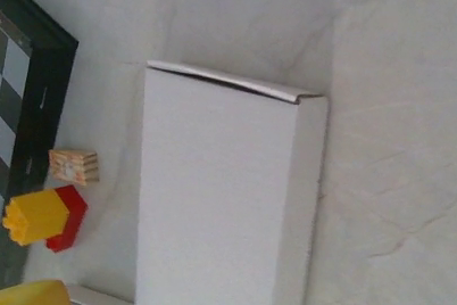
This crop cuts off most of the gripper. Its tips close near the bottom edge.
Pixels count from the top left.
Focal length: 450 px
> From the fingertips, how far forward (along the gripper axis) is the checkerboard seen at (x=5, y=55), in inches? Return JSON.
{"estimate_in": 12.8}
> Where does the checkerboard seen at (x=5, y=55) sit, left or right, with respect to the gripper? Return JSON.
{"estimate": "left"}
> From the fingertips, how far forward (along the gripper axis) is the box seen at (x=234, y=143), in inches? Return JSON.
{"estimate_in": 6.9}
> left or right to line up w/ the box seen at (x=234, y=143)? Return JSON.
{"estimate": "left"}
